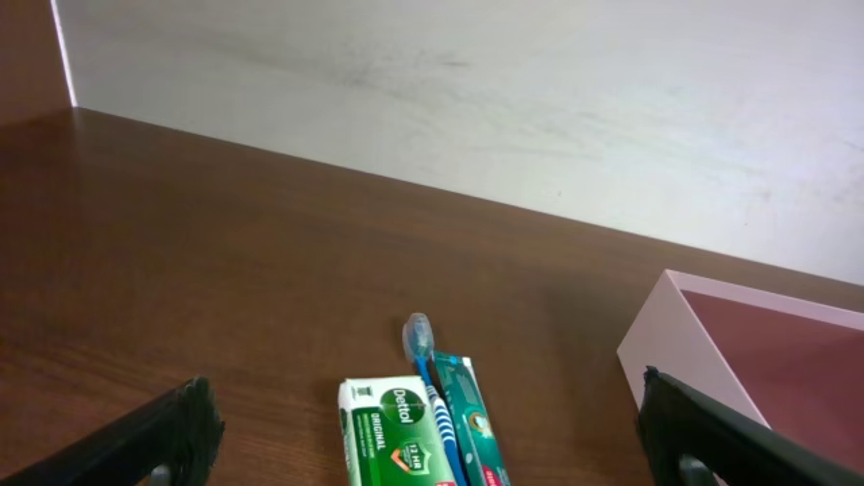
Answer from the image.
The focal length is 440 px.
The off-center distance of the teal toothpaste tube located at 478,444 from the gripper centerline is 2.8cm right.
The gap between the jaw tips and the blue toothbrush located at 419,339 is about 23.9cm.
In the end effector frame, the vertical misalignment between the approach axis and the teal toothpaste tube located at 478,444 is 15.3cm down.
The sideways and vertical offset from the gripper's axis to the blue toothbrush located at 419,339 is 1.0cm left and 13.8cm down.
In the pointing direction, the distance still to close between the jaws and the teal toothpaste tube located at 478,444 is 11.3cm.
